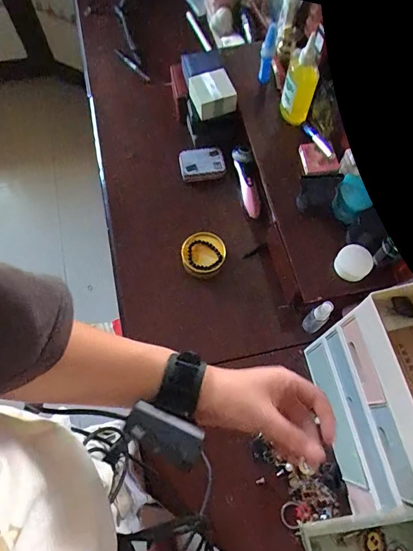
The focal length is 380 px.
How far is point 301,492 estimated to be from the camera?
0.59 m

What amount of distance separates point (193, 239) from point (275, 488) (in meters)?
0.44

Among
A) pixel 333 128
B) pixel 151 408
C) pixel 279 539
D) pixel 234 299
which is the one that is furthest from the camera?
pixel 234 299

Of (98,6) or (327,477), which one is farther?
(98,6)

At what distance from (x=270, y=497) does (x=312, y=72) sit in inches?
27.31

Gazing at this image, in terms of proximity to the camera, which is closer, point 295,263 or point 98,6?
point 295,263

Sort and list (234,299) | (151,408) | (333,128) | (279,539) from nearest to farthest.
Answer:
(151,408) → (279,539) → (333,128) → (234,299)

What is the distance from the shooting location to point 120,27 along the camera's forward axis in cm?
93.2

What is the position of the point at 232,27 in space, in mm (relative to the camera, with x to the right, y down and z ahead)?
(65, -608, 930)

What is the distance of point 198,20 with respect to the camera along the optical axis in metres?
0.98

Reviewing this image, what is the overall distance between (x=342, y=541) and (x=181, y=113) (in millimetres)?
799

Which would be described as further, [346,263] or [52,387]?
[346,263]

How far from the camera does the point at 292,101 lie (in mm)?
683

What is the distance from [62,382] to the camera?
34.6 cm

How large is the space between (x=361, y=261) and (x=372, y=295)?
223mm

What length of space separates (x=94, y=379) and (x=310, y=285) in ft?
1.37

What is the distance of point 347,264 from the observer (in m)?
0.61

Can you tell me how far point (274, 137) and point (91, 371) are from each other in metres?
0.60

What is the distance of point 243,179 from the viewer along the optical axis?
2.566ft

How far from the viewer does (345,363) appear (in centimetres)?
50.0

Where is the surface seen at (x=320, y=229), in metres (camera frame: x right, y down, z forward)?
(0.193, -0.077, 0.639)

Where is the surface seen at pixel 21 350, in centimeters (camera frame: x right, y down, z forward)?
(-14.4, 5.8, 29.5)

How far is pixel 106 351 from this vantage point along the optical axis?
0.35 meters
